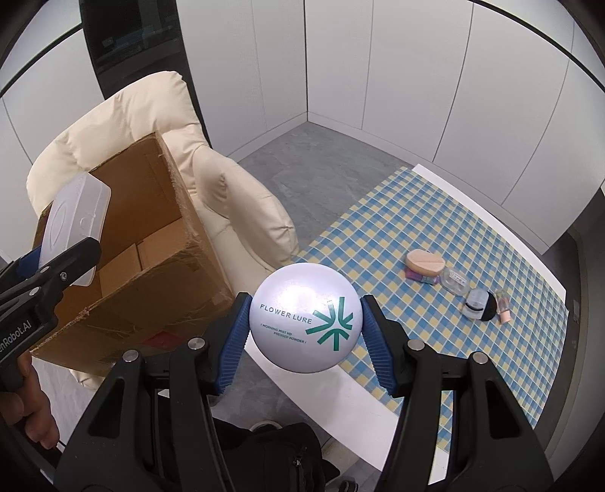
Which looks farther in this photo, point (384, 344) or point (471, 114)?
point (471, 114)

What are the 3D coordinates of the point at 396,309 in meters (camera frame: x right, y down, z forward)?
(0.137, 0.105, 0.315)

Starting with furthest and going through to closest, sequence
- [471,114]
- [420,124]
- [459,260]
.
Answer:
[420,124] → [471,114] → [459,260]

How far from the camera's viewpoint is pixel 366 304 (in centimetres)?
10.5

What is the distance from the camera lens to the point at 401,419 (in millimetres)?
45

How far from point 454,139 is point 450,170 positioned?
190 millimetres

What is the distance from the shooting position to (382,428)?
0.714ft

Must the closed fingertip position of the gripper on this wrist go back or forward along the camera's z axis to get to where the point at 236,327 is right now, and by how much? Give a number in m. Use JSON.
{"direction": "back", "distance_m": 0.042}

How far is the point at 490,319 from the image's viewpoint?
0.918 ft

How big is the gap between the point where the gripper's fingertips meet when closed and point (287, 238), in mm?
233

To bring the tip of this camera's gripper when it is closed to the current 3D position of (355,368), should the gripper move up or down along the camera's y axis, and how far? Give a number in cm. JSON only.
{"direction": "down", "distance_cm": 13.6}

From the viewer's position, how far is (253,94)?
3.445ft

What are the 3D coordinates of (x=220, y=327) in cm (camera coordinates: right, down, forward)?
(-3.3, 3.5, 8.4)

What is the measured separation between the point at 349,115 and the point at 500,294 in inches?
50.86

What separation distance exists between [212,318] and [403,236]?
1.121 ft

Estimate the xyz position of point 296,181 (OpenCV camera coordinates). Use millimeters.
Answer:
(-37, -287, 1150)

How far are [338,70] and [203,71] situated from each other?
752 mm

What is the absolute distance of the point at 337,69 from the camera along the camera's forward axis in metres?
1.072

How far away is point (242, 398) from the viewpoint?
60.5 cm

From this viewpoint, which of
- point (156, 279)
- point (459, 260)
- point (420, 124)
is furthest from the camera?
point (420, 124)

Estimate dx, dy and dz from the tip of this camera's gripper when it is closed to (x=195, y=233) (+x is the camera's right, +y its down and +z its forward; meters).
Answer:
(-0.101, -0.042, 0.071)

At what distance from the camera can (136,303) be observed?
0.589 ft

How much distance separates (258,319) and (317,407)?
0.754 ft

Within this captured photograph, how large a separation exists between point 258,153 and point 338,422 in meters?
1.342

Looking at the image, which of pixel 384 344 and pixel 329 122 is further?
pixel 329 122

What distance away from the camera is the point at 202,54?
2.274 feet

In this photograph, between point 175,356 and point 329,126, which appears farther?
point 329,126
